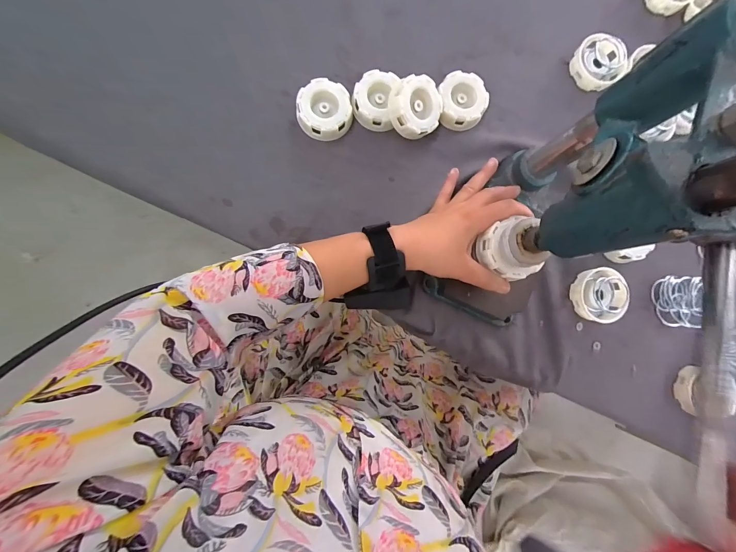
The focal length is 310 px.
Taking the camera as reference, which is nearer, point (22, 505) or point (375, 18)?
point (22, 505)

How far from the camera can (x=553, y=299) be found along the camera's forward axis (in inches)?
15.23

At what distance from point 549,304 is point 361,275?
252mm

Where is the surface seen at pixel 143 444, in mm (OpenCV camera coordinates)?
(-122, 91, 169)

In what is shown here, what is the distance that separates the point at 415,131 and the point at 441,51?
135 mm

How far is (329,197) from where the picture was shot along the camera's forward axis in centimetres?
37.4

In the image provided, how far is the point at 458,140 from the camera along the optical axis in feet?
1.298

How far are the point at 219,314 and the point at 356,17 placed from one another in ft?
1.330

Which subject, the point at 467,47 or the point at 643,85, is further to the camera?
the point at 467,47

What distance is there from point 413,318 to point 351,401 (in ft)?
0.472

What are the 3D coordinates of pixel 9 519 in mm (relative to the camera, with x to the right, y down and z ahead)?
(-136, 92, 118)

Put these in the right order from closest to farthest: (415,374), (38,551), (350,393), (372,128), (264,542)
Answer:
(38,551) → (264,542) → (372,128) → (350,393) → (415,374)

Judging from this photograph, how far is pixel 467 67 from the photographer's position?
0.404m

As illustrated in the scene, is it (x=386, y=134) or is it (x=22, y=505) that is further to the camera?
(x=386, y=134)

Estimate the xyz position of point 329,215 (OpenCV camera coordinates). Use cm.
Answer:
(-4.7, -7.3, 37.6)

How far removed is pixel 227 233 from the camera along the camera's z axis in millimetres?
380

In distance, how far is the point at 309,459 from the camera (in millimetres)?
230

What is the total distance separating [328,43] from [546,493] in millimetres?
947

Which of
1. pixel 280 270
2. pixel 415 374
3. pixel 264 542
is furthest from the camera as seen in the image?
pixel 415 374

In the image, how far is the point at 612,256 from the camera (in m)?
0.404

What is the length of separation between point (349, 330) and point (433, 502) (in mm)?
319

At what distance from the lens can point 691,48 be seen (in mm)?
180

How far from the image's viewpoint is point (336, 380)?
0.462 metres
